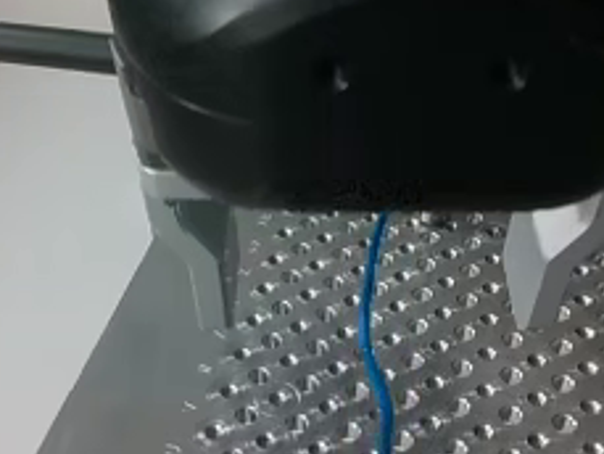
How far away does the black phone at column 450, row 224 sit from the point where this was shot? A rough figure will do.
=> not in frame
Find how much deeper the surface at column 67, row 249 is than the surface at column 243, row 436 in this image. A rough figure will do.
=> ~1131 mm
